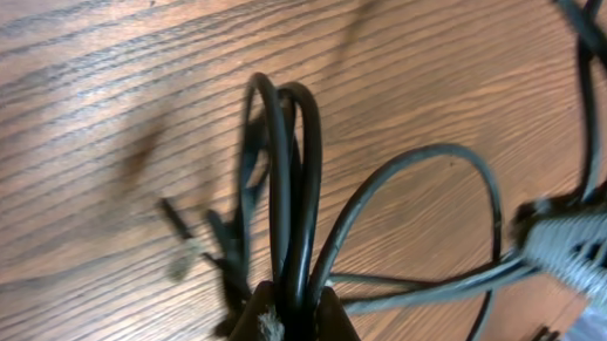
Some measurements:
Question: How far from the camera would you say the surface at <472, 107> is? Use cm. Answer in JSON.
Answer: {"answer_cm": 35.8}

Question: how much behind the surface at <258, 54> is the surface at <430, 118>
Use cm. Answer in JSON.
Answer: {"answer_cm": 10.0}

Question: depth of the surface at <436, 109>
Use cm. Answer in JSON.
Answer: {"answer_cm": 32.7}

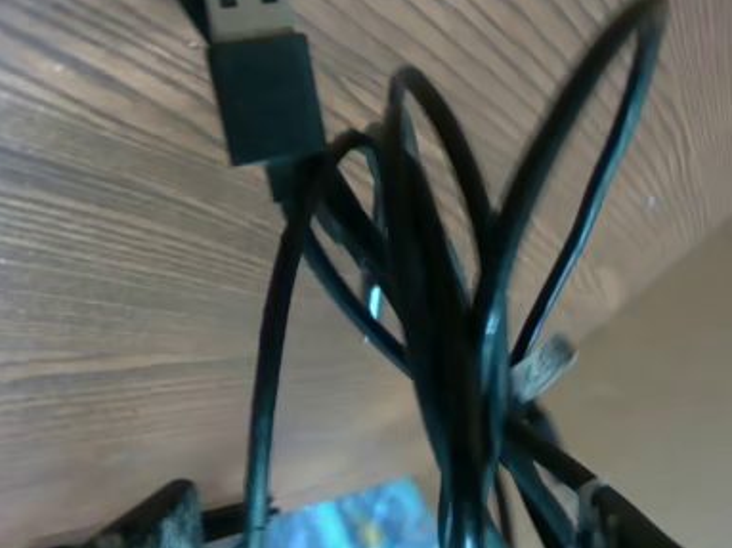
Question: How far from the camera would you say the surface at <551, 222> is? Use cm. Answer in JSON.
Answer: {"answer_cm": 45.7}

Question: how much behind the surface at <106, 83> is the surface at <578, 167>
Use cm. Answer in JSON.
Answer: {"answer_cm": 22.1}

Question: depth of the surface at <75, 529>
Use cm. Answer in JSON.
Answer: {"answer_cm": 41.6}

